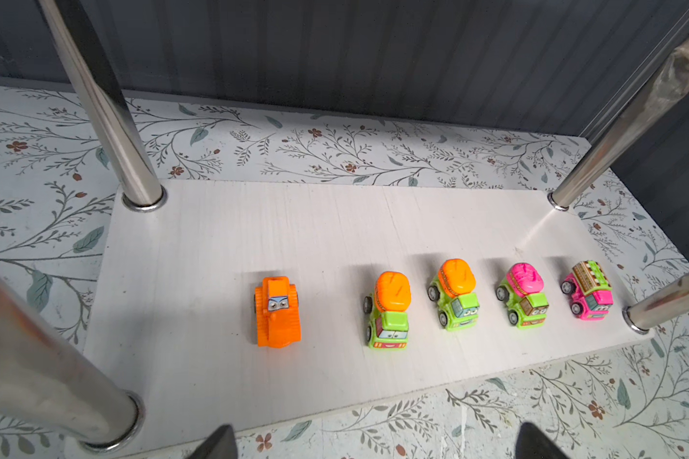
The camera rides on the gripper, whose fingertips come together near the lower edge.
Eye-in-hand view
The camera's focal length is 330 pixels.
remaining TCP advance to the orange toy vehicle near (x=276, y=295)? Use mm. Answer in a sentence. The orange toy vehicle near (x=276, y=295) lies ahead of the gripper tips, along the gripper axis, by 122mm.
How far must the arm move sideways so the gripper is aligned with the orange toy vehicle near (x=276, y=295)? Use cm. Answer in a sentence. The lateral move that lines the hand up with the orange toy vehicle near (x=276, y=295) is 6.3cm left.
